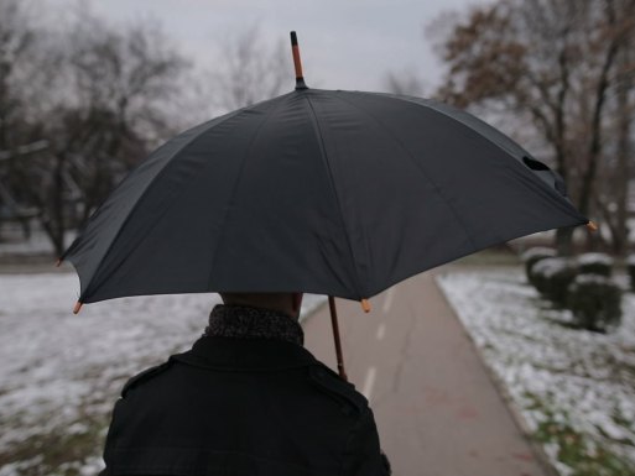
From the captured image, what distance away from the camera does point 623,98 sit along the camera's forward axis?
52.2 feet

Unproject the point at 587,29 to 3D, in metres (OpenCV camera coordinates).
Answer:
(8.37, -6.48, 13.44)

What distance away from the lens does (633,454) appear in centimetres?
409

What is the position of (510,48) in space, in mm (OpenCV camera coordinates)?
(5820, -5697, 13144)

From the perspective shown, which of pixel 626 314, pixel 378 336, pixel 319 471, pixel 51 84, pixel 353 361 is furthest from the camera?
pixel 51 84

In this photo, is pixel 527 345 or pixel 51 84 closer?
pixel 527 345

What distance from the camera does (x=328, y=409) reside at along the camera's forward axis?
1139 millimetres

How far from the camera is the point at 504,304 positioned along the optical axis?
11159mm

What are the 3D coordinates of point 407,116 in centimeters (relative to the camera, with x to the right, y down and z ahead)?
(36, -48, 175)

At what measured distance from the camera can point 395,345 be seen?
751cm

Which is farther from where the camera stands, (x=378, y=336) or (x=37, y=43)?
(x=37, y=43)

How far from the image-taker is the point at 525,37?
14.8 m

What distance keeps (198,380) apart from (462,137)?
1.29 metres

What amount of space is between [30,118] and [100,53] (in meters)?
5.09

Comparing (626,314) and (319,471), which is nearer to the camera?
(319,471)

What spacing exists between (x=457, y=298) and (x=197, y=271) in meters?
11.4

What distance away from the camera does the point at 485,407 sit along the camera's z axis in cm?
508

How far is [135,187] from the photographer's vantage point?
173 centimetres

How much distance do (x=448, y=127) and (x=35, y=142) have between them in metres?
27.8

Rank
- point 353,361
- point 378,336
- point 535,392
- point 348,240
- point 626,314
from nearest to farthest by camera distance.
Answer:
1. point 348,240
2. point 535,392
3. point 353,361
4. point 378,336
5. point 626,314

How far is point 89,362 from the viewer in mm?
6837

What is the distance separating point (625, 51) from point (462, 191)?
16.9m

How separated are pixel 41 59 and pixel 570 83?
2472 centimetres
